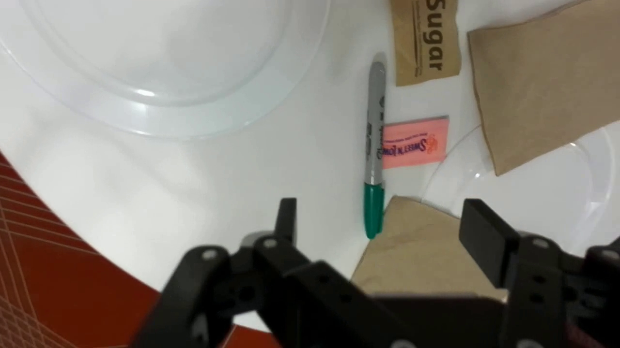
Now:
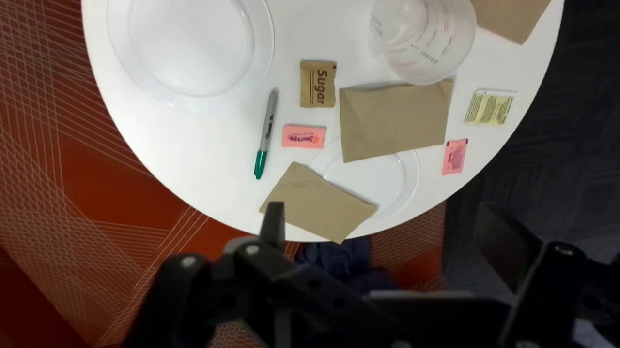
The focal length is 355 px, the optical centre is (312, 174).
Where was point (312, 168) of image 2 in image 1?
[429, 201]
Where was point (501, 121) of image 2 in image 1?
out of view
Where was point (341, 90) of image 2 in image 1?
[470, 34]
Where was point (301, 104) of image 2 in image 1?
[398, 81]
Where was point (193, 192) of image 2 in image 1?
hidden
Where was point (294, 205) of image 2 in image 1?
[406, 274]
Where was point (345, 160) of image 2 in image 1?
[496, 170]
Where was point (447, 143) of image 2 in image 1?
out of view
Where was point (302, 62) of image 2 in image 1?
out of view
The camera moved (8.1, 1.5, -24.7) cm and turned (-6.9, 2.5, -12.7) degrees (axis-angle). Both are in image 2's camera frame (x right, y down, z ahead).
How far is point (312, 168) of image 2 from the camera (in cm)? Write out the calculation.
Match in image 1: (429, 201)
Lens distortion: small
Without the rotation = (429, 201) rotated by (6.9, -2.5, 12.7) degrees = (408, 181)
Disparity in x = 408 - 312 = 96 px
Pixels from centre = 408 - 312 = 96 px
Depth = (focal length × move right - pixels from centre × move ahead) / disparity = (355 × 8.1 - 96 × (-24.7)) / 96 = (2875.5 - (-2371.2)) / 96 = 5246.7 / 96 = 54.7 cm
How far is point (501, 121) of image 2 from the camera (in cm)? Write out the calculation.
Match in image 1: out of view, so can't triangulate
Depth ≈ 55.1 cm
